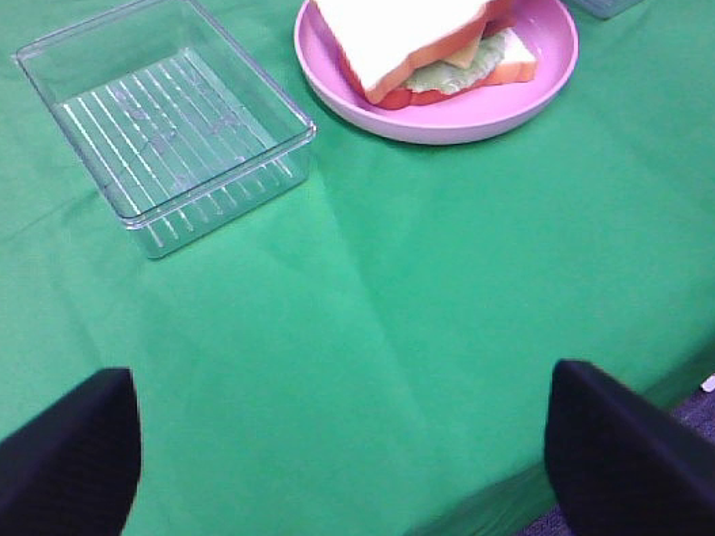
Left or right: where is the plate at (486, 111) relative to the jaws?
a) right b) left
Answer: a) right
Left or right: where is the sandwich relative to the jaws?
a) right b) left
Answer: a) right
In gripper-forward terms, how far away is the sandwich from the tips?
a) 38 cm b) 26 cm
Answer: a) 38 cm
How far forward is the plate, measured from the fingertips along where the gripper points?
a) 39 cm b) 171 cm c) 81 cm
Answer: a) 39 cm
